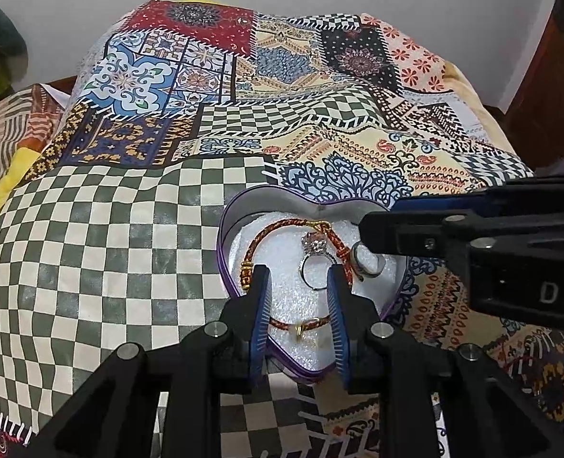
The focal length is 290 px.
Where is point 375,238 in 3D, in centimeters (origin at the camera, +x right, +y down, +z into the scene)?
(3.7, 0.4, 11.4)

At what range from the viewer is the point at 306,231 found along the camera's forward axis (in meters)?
0.157

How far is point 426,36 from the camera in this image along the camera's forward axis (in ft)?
3.822

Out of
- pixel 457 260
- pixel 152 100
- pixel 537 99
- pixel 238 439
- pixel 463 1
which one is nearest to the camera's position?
pixel 457 260

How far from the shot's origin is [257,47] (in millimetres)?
450

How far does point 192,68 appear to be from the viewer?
14.20 inches

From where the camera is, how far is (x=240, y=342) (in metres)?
0.080

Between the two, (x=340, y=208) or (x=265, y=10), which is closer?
(x=340, y=208)

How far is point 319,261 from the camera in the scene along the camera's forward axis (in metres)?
0.150

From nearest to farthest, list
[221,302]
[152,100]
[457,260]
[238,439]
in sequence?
[457,260] < [238,439] < [221,302] < [152,100]

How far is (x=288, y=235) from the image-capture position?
0.155 meters

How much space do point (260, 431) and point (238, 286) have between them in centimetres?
7.5

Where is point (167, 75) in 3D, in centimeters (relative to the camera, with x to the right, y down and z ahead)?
(-16.0, -20.5, 33.9)

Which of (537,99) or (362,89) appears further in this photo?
(537,99)

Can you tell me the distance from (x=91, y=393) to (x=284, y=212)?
13.0cm

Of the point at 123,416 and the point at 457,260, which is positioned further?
the point at 457,260

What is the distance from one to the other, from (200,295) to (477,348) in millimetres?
133

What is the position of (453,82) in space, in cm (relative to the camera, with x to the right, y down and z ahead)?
(35.9, -30.2, 48.3)

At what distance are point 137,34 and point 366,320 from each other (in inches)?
18.57

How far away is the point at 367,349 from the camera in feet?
0.242

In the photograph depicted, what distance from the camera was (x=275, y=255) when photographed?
15.0 centimetres

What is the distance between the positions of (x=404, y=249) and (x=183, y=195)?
0.445ft

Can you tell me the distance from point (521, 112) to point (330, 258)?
2.147m
